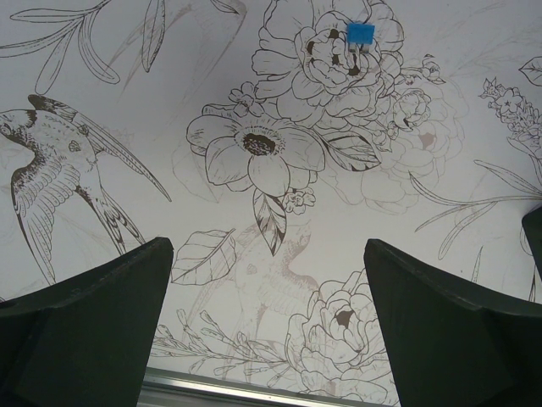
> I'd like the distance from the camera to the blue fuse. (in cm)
23.1 cm
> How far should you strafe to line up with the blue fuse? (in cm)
Right 6.9 cm
